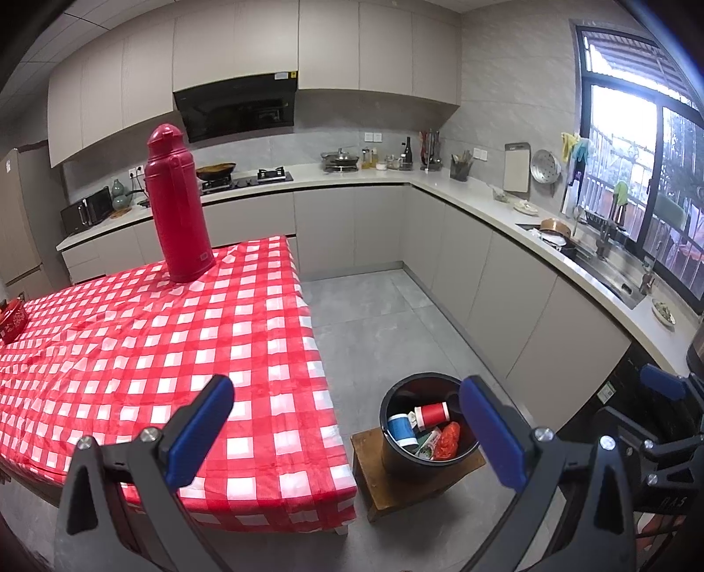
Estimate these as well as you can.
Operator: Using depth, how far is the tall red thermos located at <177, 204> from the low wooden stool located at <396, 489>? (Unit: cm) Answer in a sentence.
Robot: Taking depth into account, the tall red thermos located at <177, 204> and the low wooden stool located at <396, 489> are 88.0 cm apart.
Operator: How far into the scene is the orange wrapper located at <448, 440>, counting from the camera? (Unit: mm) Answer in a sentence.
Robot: The orange wrapper located at <448, 440> is at a depth of 560 mm.
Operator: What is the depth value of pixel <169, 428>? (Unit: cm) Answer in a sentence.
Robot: The estimated depth of pixel <169, 428> from the camera is 6.9 cm.
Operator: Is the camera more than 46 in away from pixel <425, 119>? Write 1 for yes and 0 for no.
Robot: 1
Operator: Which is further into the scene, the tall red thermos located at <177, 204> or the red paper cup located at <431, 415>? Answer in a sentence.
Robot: Comparing the tall red thermos located at <177, 204> with the red paper cup located at <431, 415>, the object at greater depth is the red paper cup.
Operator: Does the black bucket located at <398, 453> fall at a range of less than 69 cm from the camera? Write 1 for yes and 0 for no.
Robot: 1
